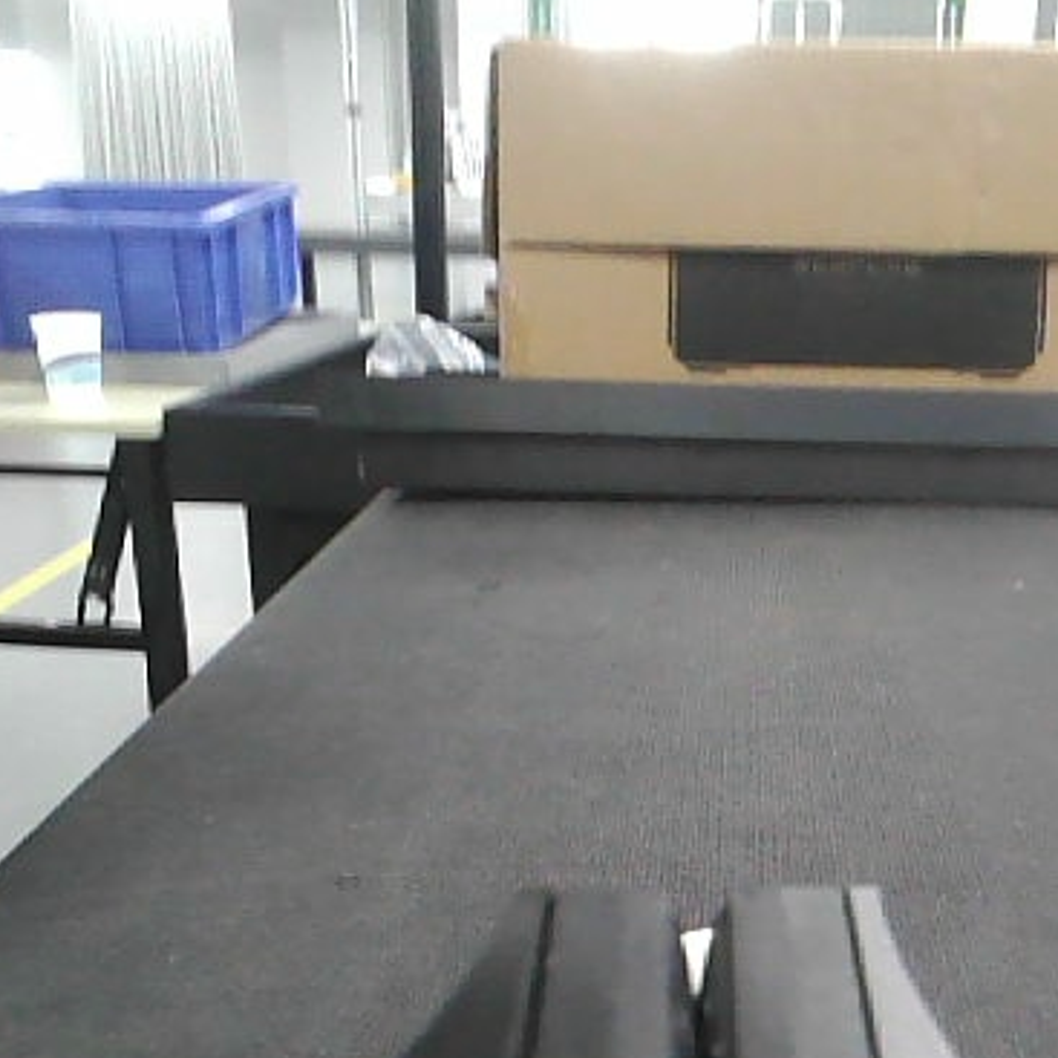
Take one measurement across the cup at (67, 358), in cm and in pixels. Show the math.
True size ≈ 9.8 cm
Edge pixels: (64, 311), (71, 406)
Size in the image = √((71 - 64)² + (406 - 311)²) = 95 px
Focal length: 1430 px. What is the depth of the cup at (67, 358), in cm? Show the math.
Depth = focal length · true size / size in the image = 1430 · 9.8 / 95 = 147.5 cm
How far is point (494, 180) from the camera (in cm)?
98.4
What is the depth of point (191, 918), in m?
0.447
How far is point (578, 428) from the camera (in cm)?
94.1
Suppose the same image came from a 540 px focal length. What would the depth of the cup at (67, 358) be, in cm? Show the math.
Depth = focal length · true size / size in the image = 540 · 9.8 / 95 = 55.7 cm
